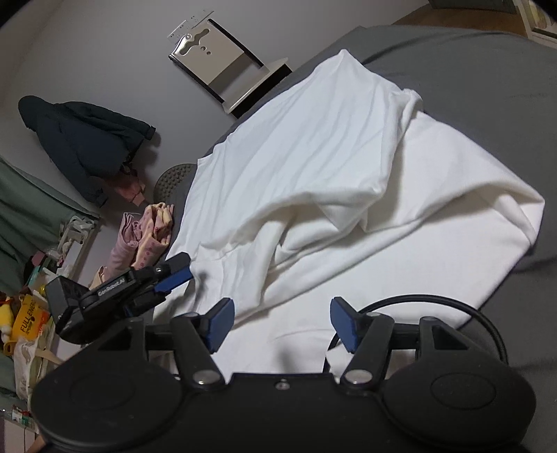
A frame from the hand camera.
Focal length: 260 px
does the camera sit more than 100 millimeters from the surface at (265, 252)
Yes
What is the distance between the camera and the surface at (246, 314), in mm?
226
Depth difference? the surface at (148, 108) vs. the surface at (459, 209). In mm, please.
1222
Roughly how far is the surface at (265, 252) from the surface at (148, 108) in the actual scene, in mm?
1673
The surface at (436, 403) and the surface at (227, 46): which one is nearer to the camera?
surface at (436, 403)
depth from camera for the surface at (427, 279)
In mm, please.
137
